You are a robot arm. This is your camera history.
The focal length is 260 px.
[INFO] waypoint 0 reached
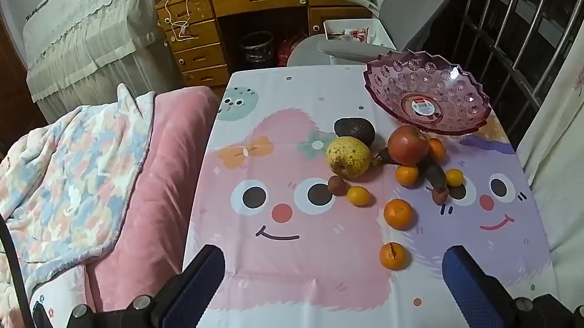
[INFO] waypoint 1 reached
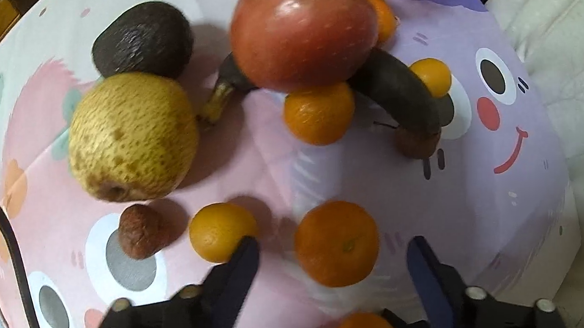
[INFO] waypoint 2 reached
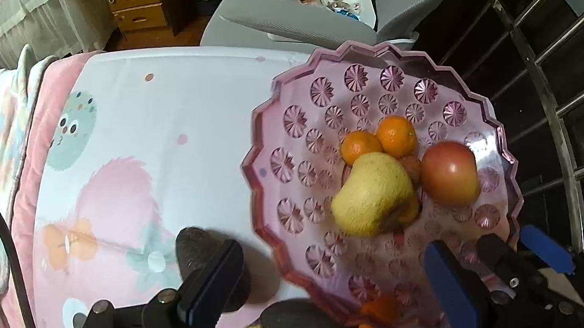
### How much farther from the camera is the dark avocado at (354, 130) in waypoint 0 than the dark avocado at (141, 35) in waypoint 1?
35.0 centimeters

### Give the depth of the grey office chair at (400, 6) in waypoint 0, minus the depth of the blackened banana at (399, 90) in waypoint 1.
64.9 centimeters

